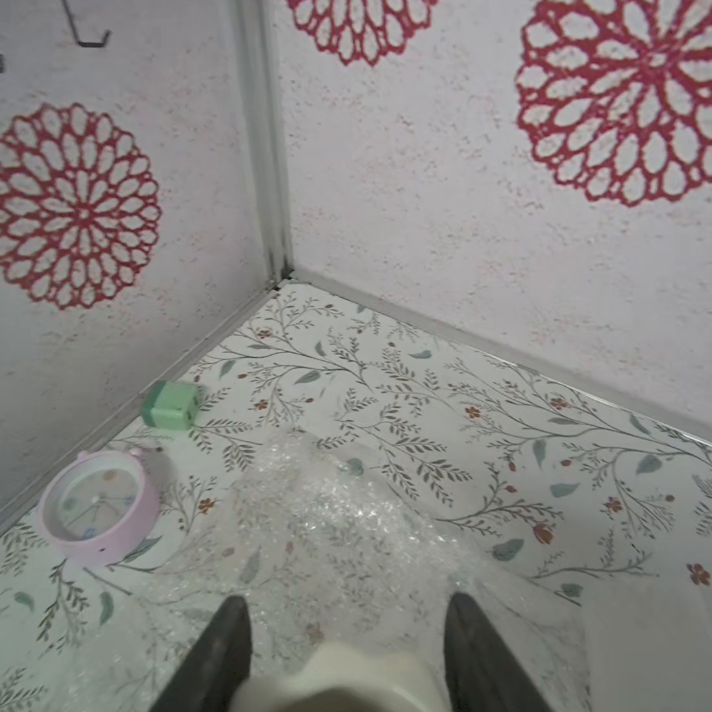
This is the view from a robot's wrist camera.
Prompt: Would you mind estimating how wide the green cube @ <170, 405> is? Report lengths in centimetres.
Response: 5.1

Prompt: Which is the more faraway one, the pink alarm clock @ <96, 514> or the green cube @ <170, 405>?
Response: green cube

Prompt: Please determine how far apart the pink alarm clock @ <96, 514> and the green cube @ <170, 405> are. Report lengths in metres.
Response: 0.110

